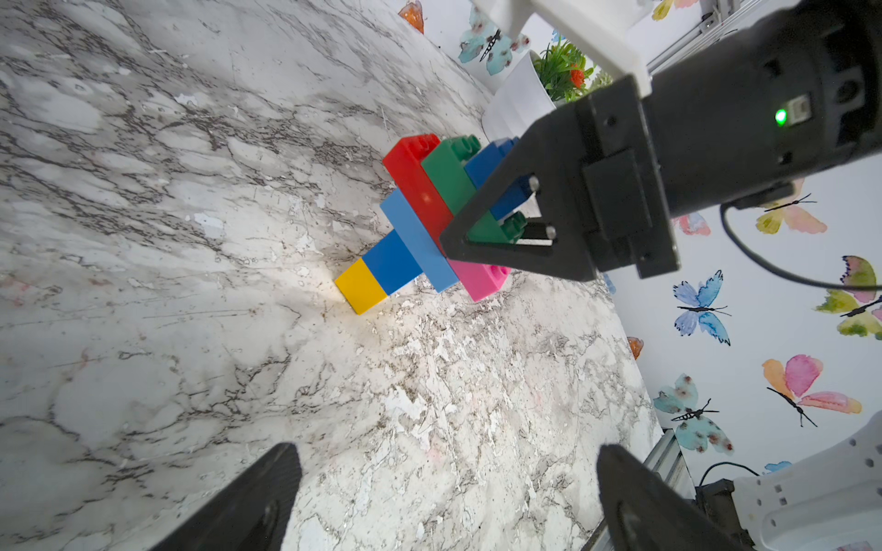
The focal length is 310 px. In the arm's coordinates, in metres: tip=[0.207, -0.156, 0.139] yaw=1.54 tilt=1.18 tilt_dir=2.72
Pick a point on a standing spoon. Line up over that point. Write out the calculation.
Standing spoon: pixel (419, 215)
Going straight down, the gripper lands at: (290, 471)
Offset right in the picture: about 0.004 m
Offset up in the picture: about 0.114 m
Picture right, in the arm's axes = (cos(yaw), sin(yaw)) = (cos(1.54), sin(1.54)) = (0.031, 1.000)
Picture up, in the arm's axes = (-sin(yaw), cos(yaw)) = (-1.000, 0.031)
Move = offset right * picture right + offset up * picture up = 0.004 * (0.031, 1.000) + 0.114 * (-1.000, 0.031) = (-0.114, 0.008) m
Target = tip + move = (0.207, -0.156) + (-0.114, 0.008) = (0.093, -0.148) m
Length of the move = sqrt((-0.114)^2 + 0.008^2) = 0.114 m
Lined up before moving (within 0.02 m)? 0.114 >= 0.02, so no
